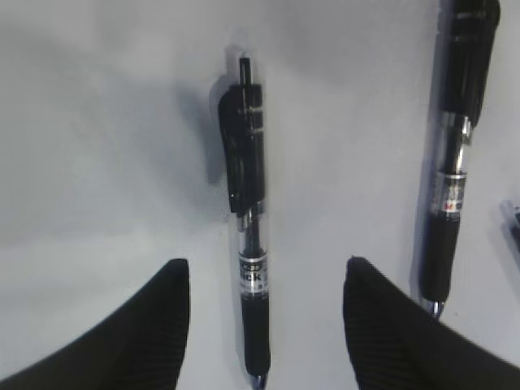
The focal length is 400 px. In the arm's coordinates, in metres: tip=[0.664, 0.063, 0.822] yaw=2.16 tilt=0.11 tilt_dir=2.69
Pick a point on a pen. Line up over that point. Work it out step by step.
Pen: at (474, 18)
Spot straight below the gripper: (258, 235)
Error right in the image ≈ 0.074 m
Error up in the image ≈ 0.078 m
Image right, in the arm's axes = (cos(yaw), sin(yaw)) = (cos(2.16), sin(2.16)) = (-0.556, 0.831)
Image up, in the arm's axes = (-sin(yaw), cos(yaw)) = (-0.831, -0.556)
Move = error right · image right + error up · image up = 0.074 · (-0.556, 0.831) + 0.078 · (-0.831, -0.556) = (-0.106, 0.018) m
Goal = tip + move = (0.664, 0.063) + (-0.106, 0.018) = (0.558, 0.081) m
Length of the move = √((-0.106)² + 0.018²) = 0.108 m
Lined up before moving (within 0.02 m)? 0.108 ≥ 0.02, so no
